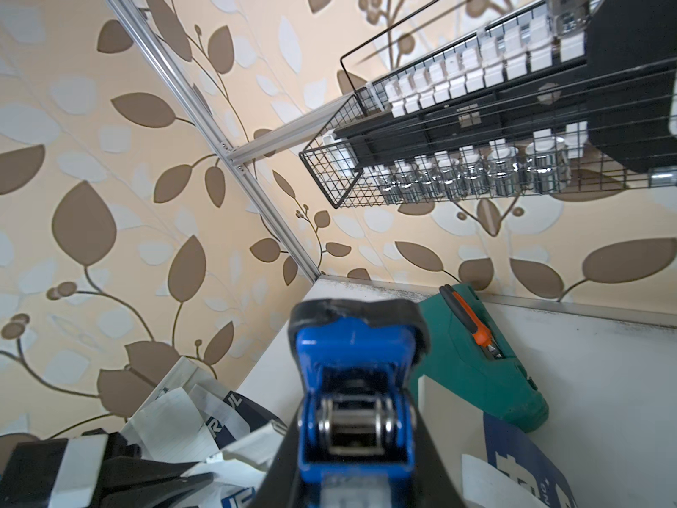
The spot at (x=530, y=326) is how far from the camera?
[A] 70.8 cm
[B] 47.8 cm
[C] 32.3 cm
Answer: B
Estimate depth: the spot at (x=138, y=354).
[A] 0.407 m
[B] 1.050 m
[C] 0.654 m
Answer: C
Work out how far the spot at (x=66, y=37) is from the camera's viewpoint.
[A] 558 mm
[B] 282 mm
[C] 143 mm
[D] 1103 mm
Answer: A
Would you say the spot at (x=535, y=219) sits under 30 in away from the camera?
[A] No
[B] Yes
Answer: B
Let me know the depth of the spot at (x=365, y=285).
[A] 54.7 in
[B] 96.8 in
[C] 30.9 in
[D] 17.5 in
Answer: C
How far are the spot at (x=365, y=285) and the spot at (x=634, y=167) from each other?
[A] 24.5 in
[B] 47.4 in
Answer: A
